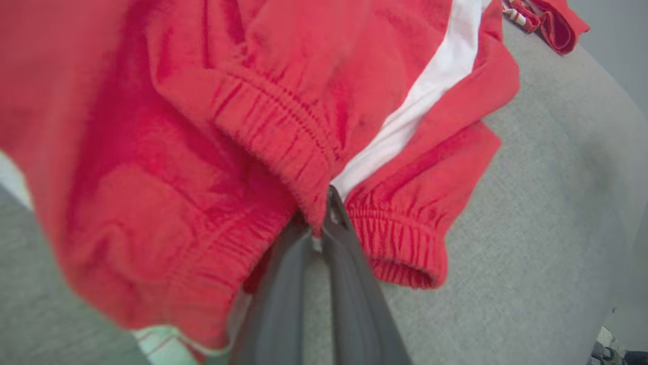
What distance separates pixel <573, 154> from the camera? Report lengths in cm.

18.9 centimeters

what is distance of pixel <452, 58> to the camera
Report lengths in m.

0.174 meters

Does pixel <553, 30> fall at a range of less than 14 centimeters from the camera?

No

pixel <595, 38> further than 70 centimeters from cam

No

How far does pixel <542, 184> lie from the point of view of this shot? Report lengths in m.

0.165 meters

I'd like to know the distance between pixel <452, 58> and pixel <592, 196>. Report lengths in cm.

14.7 centimeters

